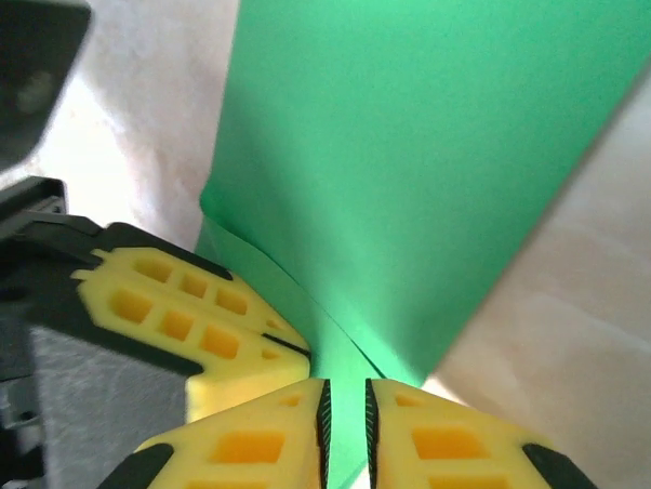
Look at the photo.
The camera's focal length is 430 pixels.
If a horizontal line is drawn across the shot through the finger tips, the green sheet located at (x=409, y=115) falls above it.
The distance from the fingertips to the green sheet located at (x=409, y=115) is 6 cm.
